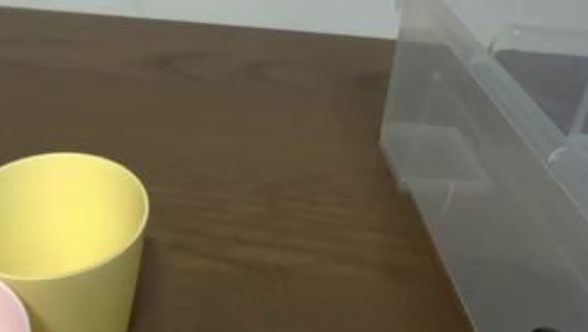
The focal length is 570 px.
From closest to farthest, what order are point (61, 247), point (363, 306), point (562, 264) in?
point (562, 264), point (61, 247), point (363, 306)

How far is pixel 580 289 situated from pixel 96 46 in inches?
17.67

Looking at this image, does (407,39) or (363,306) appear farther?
(407,39)

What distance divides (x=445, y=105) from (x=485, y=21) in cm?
12.9

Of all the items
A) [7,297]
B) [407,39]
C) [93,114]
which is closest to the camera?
[7,297]

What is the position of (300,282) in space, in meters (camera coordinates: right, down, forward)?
(0.003, 0.067, 0.331)

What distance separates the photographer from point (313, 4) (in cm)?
60.2

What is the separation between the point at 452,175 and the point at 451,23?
0.085 meters

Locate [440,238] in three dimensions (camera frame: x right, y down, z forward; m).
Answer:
(0.089, 0.045, 0.359)

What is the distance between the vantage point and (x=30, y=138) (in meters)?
0.395

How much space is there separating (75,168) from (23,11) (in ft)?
1.256

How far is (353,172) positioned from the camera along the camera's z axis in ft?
1.401

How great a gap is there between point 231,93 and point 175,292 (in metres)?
0.224

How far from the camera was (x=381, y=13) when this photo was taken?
24.28 inches

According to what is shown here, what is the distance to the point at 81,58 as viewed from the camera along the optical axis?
499 millimetres

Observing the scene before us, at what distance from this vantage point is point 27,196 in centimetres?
25.2

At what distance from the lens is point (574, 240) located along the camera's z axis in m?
0.223

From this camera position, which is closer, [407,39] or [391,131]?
[407,39]

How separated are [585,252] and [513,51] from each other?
0.266 m

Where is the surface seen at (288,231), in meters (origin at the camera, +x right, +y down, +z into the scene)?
(-0.004, 0.042, 0.363)

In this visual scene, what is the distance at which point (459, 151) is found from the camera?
12.66 inches

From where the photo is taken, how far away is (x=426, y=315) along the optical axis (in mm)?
329

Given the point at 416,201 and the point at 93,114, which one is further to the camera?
the point at 93,114
